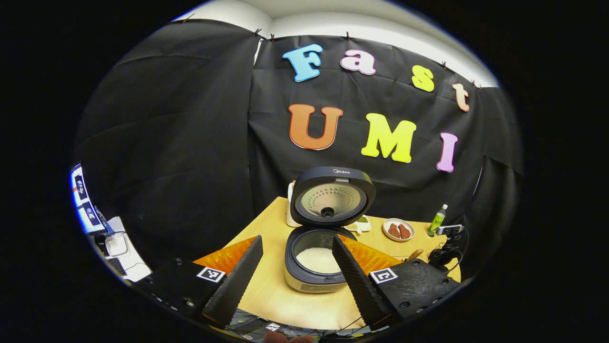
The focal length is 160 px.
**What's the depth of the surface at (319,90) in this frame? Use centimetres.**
76.7 cm.

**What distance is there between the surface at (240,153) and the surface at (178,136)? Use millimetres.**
420 mm.

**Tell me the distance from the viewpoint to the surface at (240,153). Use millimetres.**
869 mm.

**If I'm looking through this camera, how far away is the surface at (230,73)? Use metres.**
0.595 m.

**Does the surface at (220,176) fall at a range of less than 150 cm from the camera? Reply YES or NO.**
YES.

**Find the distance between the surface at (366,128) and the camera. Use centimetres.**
78.8 cm.

